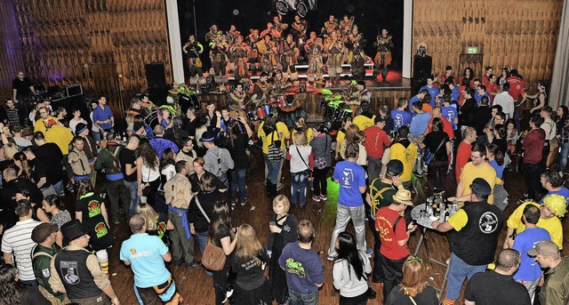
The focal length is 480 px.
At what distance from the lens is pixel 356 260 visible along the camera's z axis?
392 cm

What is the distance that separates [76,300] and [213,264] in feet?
3.92

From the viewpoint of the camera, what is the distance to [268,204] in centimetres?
796

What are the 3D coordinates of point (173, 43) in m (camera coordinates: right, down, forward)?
(-3.39, -3.35, 14.60)

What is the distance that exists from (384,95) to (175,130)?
6946mm

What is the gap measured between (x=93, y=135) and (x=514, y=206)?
8236 millimetres

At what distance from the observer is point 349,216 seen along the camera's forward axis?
18.5 ft

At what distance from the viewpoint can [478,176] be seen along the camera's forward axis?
5176mm

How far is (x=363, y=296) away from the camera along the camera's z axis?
411 centimetres

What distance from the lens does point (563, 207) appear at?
4.22 metres

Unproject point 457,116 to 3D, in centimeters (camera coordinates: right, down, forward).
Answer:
(326, -67, 898)

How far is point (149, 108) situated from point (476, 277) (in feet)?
26.8

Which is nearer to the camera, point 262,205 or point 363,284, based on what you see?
point 363,284

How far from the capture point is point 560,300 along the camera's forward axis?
11.9 feet

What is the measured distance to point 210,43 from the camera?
14.8 metres

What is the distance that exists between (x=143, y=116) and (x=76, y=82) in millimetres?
6403

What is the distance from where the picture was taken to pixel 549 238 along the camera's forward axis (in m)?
4.10

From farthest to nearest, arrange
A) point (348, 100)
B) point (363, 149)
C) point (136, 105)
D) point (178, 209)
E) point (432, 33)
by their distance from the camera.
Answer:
point (432, 33) → point (348, 100) → point (136, 105) → point (363, 149) → point (178, 209)

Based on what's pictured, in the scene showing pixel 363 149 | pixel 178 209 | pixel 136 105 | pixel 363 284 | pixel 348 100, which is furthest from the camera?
pixel 348 100

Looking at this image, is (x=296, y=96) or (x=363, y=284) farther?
(x=296, y=96)

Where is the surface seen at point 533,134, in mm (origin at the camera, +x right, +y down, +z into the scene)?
(3582, -255, 6855)

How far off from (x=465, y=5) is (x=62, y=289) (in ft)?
42.2
